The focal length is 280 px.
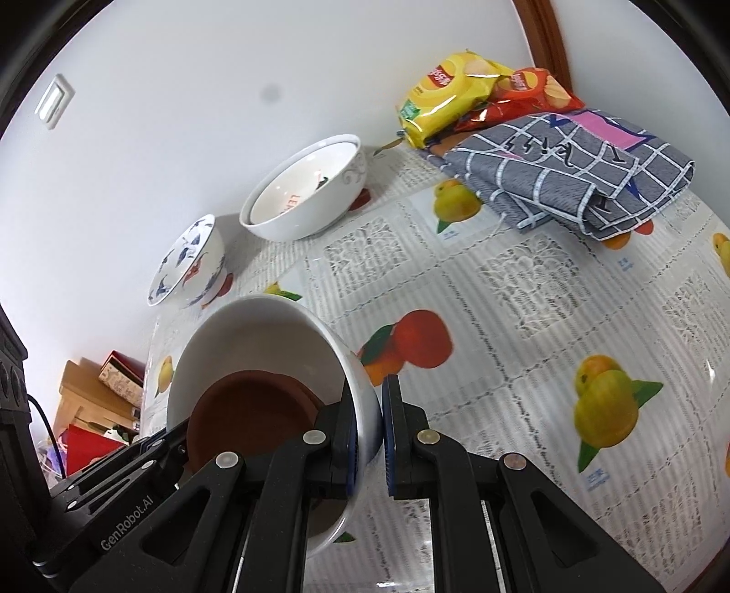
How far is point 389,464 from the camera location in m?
0.071

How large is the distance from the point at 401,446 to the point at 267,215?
0.387 m

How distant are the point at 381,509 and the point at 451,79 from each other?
0.466 metres

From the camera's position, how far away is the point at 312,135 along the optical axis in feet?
1.263

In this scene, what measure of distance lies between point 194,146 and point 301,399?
45.3cm

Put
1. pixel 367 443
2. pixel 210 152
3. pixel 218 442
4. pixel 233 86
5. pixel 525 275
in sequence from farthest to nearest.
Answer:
1. pixel 210 152
2. pixel 233 86
3. pixel 525 275
4. pixel 218 442
5. pixel 367 443

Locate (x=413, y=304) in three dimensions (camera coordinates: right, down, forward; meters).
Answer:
(0.036, -0.006, 0.234)

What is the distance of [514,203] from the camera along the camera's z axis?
209 millimetres

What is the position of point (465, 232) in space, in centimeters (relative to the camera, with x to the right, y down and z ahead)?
(8.9, -7.4, 24.8)

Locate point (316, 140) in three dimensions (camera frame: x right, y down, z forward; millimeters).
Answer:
(-89, -279, 393)

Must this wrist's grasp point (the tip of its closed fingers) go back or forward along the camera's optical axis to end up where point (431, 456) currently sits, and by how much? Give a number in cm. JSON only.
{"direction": "back", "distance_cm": 6.0}

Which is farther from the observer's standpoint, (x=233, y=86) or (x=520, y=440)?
(x=233, y=86)

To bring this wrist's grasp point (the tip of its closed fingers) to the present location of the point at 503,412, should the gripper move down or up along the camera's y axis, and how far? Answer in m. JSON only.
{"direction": "down", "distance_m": 0.030}

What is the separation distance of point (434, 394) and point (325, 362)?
95mm

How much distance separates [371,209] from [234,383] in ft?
0.893

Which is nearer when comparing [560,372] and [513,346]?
[560,372]

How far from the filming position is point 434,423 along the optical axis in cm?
17.7

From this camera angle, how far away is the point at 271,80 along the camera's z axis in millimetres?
297

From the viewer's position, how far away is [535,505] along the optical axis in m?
0.050

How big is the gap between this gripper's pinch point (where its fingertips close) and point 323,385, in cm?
2.4

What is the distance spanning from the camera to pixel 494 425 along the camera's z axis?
0.159 meters

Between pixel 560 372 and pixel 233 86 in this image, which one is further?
pixel 233 86

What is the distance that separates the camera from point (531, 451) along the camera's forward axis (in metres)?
0.138

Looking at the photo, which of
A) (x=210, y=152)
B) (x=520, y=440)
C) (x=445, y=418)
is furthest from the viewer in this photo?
(x=210, y=152)

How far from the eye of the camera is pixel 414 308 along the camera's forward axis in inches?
9.12

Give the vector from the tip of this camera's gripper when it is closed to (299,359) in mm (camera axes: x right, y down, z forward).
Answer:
(-37, -12, 6)

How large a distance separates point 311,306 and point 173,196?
1.175 feet
